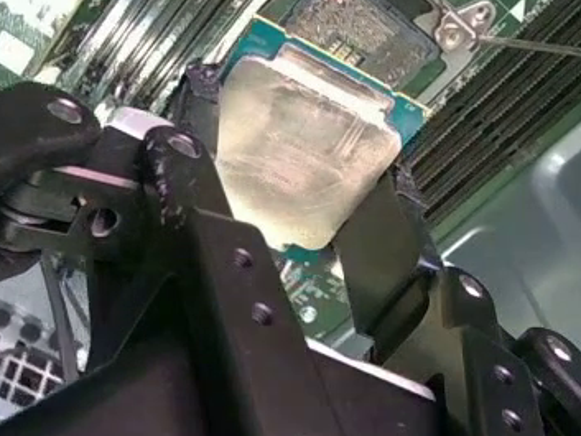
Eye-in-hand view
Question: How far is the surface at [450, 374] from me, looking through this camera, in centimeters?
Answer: Roughly 9.7 cm.

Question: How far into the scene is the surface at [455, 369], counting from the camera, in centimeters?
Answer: Roughly 9.6 cm.

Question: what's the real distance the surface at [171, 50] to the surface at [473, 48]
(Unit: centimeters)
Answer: Roughly 10.7 cm.

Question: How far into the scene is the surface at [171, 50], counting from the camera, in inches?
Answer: Roughly 9.0 in.

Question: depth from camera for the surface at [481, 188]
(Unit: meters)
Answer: Roughly 0.270 m.

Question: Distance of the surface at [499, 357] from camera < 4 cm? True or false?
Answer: False.

